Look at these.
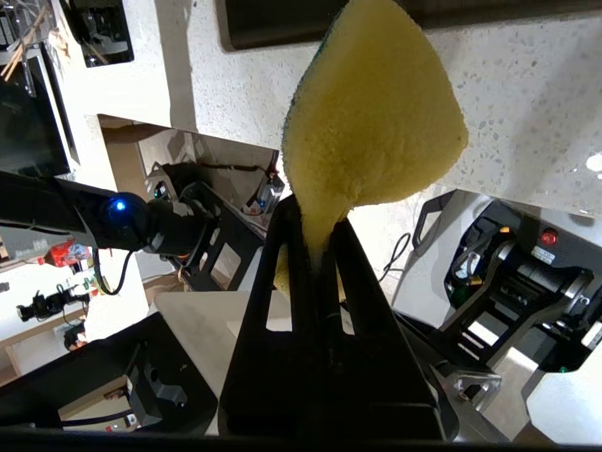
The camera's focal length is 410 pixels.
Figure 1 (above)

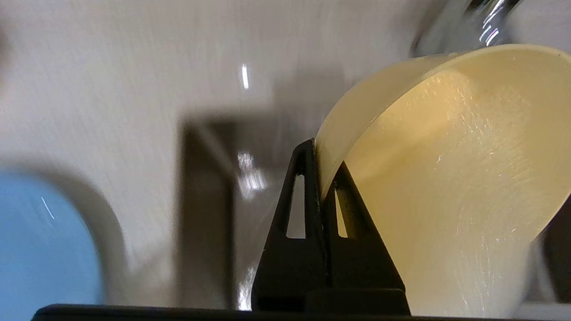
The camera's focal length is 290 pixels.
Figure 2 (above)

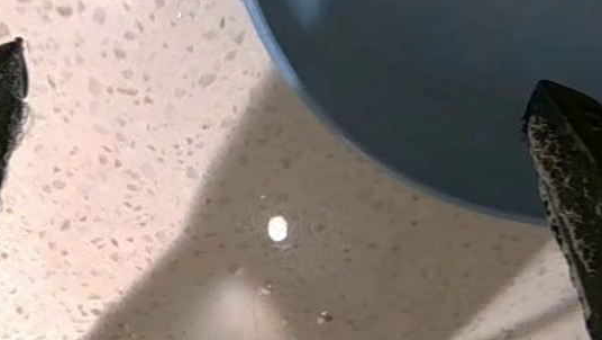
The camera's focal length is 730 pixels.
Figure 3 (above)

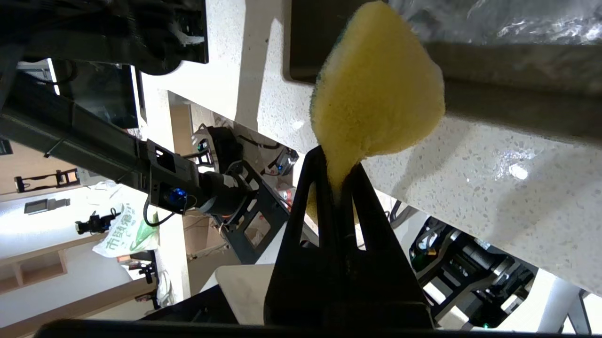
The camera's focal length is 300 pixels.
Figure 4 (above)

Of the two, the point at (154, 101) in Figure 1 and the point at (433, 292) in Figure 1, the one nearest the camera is the point at (154, 101) in Figure 1.
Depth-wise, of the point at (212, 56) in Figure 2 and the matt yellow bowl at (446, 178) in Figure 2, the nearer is the matt yellow bowl at (446, 178) in Figure 2.
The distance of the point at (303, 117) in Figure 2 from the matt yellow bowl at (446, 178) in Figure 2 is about 15.2cm.
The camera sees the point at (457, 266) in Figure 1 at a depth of 105.3cm.
